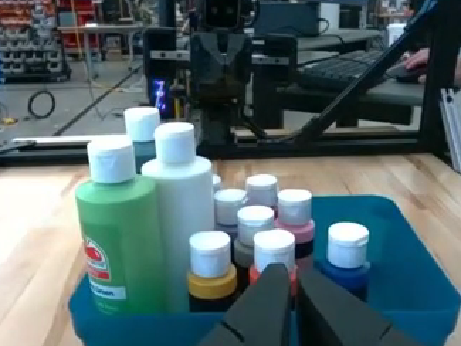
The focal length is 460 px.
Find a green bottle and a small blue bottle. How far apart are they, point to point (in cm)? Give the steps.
Green bottle: at (118, 197), depth ≈ 26.7 cm
Small blue bottle: at (353, 247), depth ≈ 30.0 cm
Gap across the image ≈ 14.8 cm
Depth gap = 30.0 − 26.7 = 3.3 cm
Straight-line distance = √(gap across the image² + depth gap²) = √(14.8² + 3.3²) = 15.2 cm
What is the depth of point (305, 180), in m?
0.65
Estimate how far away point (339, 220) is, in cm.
42.9
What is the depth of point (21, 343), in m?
0.33
